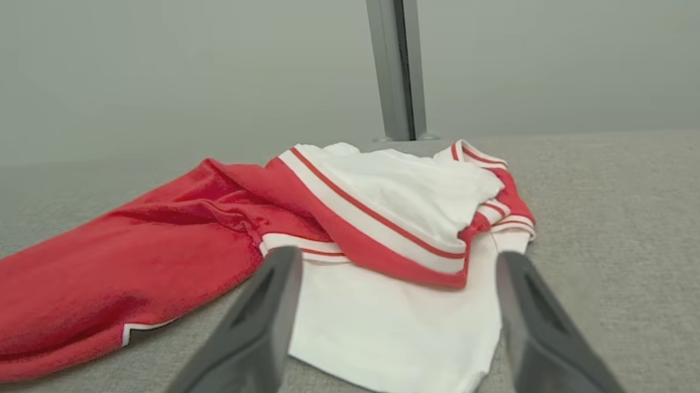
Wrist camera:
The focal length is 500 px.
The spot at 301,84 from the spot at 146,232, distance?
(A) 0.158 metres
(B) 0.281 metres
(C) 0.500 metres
C
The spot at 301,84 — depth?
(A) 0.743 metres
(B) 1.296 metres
A
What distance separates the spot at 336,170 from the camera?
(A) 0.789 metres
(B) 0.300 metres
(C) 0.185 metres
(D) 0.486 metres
B
